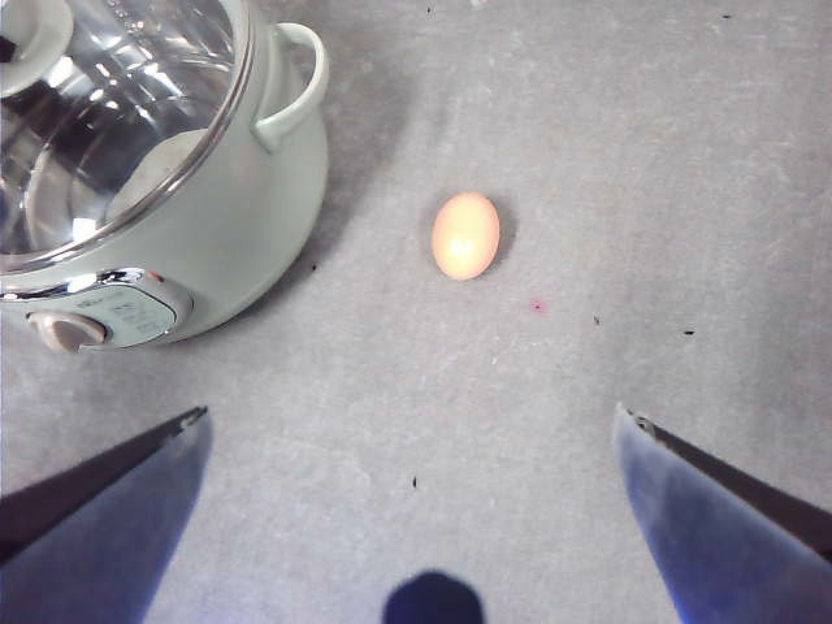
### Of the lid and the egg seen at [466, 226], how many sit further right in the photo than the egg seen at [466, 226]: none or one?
none

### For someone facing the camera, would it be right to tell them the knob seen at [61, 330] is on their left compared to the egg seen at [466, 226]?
no

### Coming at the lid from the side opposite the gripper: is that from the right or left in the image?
left

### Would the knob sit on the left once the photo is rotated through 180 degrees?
no

